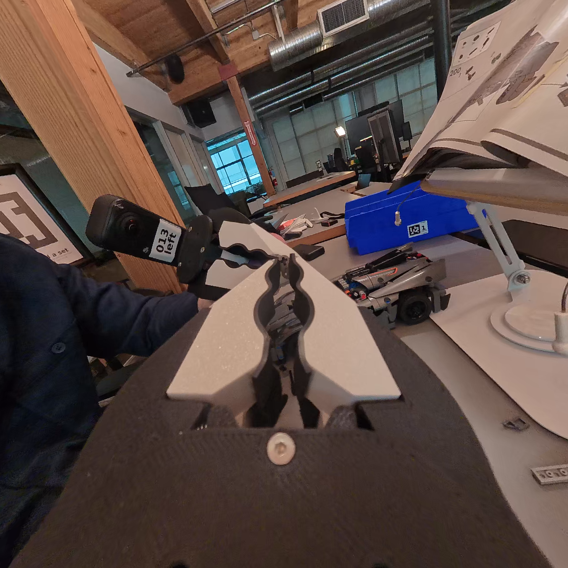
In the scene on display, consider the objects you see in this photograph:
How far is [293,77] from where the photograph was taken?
4.910 metres

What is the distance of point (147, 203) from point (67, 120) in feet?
0.809

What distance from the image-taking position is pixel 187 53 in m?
3.980

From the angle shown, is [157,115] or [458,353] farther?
[157,115]

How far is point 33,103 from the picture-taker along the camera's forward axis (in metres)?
0.582

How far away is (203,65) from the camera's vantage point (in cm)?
417.7

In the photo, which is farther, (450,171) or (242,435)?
(450,171)

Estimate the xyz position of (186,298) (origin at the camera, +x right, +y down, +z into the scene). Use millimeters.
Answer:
(-168, 26, 411)

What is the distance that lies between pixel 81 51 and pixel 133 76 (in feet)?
13.595

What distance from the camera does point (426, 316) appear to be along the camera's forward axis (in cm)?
31.9

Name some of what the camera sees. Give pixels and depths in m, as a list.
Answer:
- lego car (396, 289): 0.314 m

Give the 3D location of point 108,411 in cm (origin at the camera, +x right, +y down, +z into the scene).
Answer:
(-4.4, 3.2, 6.0)

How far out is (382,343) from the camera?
3.12 inches

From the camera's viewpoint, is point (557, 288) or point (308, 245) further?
point (308, 245)

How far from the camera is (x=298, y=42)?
3686mm

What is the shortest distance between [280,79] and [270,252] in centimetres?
635.4

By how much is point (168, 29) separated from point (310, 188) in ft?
12.743

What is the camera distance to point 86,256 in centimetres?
76.2
